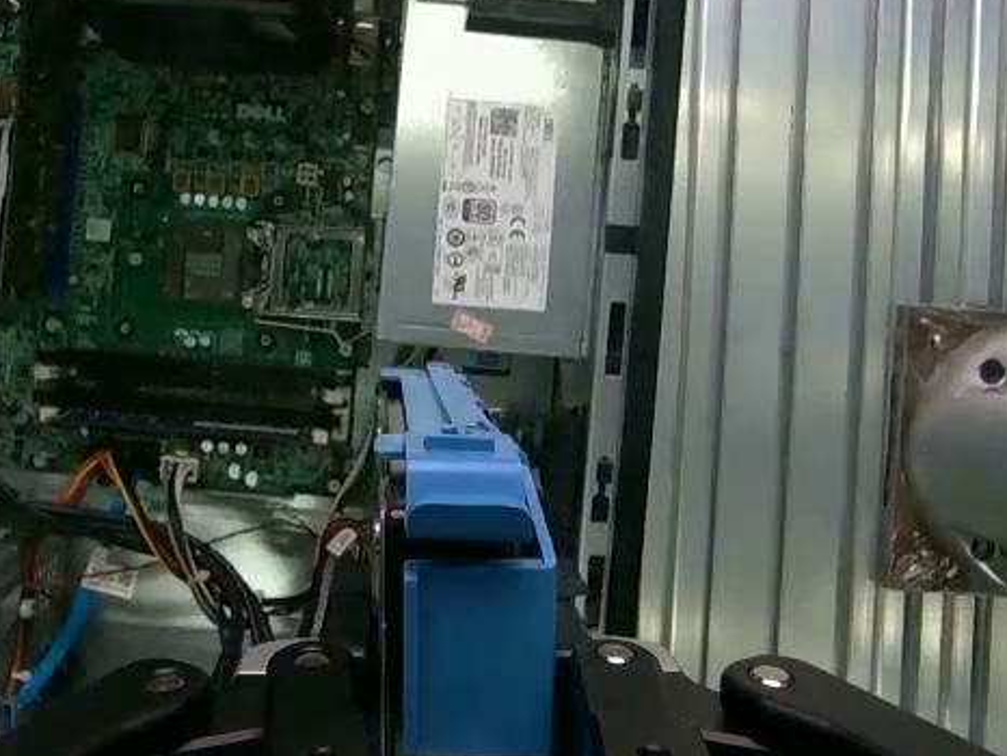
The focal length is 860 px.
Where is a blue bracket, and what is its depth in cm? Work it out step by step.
Location: (476, 608)
Edges: (404, 568), (553, 554)
Span in the image = sqrt((553 - 404)^2 + (568 - 554)^2) = 150 px
Physical span ≈ 2.1 cm
Depth = focal length * physical span / span in the image = 860 * 2.1 / 150 = 12.0 cm
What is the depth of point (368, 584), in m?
0.142
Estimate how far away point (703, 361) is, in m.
0.483
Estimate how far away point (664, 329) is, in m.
0.483
